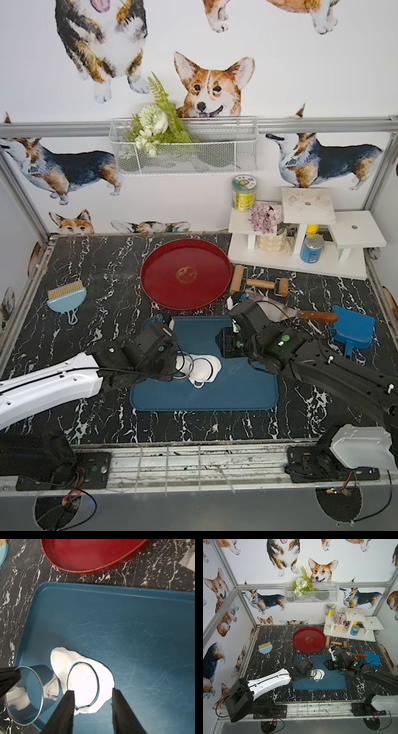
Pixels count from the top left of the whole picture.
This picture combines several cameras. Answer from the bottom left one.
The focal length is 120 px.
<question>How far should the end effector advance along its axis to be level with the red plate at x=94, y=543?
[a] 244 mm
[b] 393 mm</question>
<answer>a</answer>
